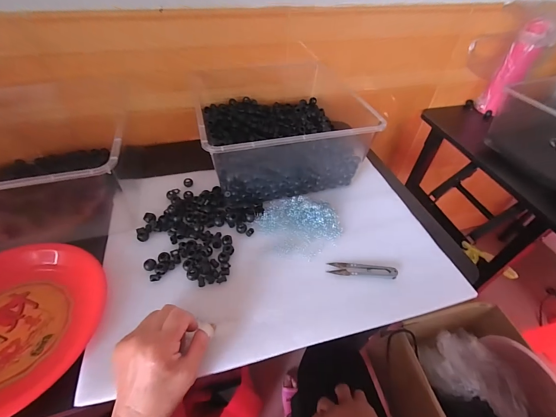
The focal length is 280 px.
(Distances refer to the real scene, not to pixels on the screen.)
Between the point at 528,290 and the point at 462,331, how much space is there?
869mm

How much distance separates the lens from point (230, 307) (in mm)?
386

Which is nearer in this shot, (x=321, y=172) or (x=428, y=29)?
(x=321, y=172)

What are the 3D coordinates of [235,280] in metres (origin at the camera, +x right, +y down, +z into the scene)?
(-0.062, 0.105, 0.414)

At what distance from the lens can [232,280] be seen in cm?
41.2

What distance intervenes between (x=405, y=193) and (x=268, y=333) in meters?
0.368

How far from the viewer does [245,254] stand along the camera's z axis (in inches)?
17.44

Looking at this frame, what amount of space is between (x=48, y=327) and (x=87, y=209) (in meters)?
0.198

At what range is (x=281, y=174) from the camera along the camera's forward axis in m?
0.493

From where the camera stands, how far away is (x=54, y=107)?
68.1 centimetres

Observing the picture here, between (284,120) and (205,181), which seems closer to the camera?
(205,181)

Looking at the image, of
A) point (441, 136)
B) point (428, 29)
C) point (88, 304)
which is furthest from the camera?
point (441, 136)

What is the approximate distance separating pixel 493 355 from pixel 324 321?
41.9 cm

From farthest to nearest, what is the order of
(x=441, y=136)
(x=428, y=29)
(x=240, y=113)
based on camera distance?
(x=441, y=136)
(x=428, y=29)
(x=240, y=113)

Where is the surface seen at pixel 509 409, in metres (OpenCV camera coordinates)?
(0.429, 0.373, 0.524)

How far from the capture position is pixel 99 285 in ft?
1.268

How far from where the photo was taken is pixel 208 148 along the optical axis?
0.400m

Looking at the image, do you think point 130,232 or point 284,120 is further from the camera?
point 284,120

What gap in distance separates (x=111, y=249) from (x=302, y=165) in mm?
345

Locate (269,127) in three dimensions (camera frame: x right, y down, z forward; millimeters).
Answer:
(-19, -181, 634)

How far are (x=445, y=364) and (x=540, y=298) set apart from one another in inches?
38.54

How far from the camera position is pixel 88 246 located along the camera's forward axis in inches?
17.34

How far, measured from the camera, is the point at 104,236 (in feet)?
1.518
